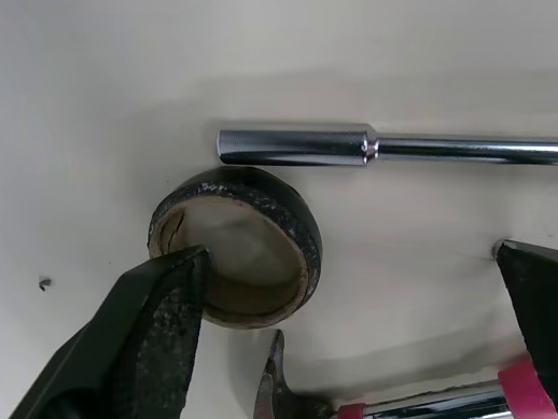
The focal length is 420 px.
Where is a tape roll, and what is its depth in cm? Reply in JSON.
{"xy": [248, 207], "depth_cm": 8.4}
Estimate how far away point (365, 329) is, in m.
0.115
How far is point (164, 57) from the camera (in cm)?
8.7
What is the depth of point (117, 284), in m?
0.071
